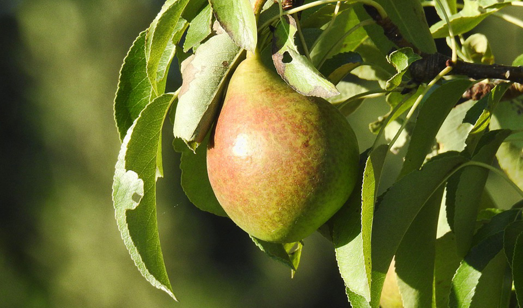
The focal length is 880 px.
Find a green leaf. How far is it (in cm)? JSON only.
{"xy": [142, 192], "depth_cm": 41.4}
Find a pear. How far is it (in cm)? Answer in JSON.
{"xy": [279, 157], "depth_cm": 38.4}
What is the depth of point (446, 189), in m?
0.474
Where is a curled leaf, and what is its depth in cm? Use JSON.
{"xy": [203, 88], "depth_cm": 40.7}
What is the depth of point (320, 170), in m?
0.388
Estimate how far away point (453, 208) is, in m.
0.463
